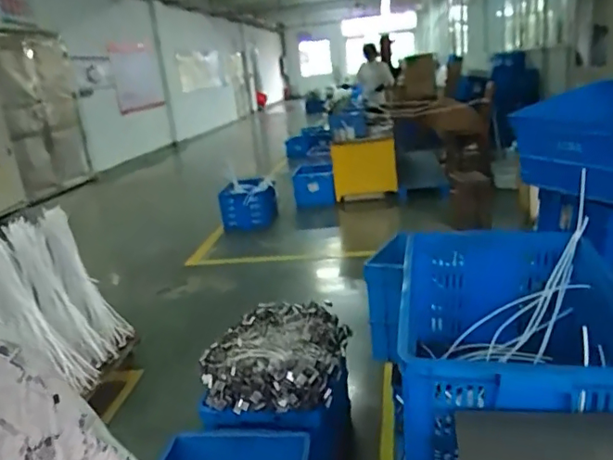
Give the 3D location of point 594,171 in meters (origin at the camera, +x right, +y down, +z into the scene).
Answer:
(0.911, -0.186, 1.692)

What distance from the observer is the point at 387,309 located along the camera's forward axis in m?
1.643

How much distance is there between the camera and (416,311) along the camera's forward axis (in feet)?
5.608

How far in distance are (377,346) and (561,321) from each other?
550mm

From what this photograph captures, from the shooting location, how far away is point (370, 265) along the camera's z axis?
1.775m

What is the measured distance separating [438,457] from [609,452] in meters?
0.337

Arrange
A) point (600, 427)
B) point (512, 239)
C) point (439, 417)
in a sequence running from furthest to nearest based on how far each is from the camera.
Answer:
point (512, 239) > point (439, 417) > point (600, 427)

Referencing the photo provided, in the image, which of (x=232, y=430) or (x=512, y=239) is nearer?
(x=512, y=239)

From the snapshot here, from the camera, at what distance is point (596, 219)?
5.703 feet

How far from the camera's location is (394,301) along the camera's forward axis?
5.278 feet

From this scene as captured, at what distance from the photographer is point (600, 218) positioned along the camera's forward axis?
173.4cm

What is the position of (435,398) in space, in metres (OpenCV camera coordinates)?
(0.233, 0.304, 0.967)

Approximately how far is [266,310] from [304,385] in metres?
0.538

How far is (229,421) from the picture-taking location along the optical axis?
1750 millimetres

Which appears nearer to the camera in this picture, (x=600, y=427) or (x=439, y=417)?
(x=600, y=427)

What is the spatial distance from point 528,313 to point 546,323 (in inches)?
2.13

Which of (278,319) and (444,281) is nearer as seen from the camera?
(444,281)

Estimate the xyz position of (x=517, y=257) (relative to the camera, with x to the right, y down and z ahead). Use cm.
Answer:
(63.0, 8.2, 160.2)

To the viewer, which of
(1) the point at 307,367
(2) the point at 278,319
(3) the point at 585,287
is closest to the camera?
(3) the point at 585,287

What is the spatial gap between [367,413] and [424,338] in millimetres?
742

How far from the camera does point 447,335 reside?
5.411 feet

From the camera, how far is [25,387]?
0.221 metres

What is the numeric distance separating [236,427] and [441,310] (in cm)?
75.6
